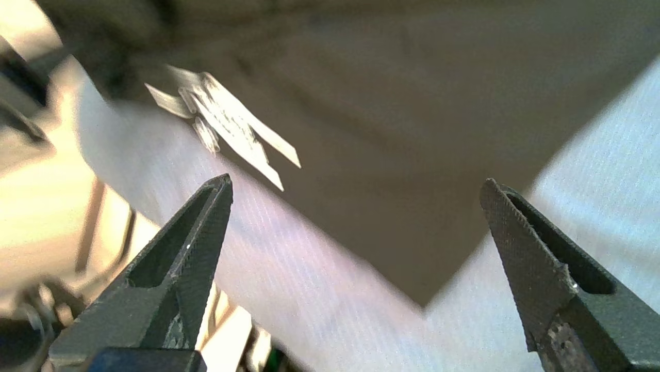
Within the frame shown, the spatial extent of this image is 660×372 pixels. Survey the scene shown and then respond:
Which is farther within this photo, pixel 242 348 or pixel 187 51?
pixel 242 348

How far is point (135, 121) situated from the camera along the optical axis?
352mm

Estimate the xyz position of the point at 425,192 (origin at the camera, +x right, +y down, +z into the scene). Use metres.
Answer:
(0.062, 0.003, 0.223)

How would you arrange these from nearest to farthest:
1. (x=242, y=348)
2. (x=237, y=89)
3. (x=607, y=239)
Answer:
(x=607, y=239), (x=237, y=89), (x=242, y=348)

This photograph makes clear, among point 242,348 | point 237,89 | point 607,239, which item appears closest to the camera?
point 607,239

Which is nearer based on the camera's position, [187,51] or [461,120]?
[461,120]

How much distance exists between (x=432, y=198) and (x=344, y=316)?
0.11 metres

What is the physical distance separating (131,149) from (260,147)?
7.32 inches

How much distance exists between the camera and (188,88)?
30.6 centimetres

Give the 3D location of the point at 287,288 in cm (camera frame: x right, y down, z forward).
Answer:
(-3.7, 8.4, 27.9)

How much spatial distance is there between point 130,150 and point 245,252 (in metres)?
0.19

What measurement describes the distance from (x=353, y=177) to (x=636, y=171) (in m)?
0.17

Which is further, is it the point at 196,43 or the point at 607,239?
the point at 196,43

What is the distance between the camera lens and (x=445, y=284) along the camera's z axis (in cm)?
22.9

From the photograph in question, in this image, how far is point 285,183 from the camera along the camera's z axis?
10.47 inches

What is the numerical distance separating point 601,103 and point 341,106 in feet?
0.52

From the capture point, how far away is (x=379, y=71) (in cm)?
23.1

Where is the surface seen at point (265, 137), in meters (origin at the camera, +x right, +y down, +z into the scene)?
(-0.054, -0.041, 0.271)

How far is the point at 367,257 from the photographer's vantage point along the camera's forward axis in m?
0.25

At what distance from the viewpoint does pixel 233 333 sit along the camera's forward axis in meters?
0.79

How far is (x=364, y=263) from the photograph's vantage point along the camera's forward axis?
0.25 meters

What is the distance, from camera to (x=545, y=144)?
0.20 m

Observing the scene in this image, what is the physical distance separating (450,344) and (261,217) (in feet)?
0.57
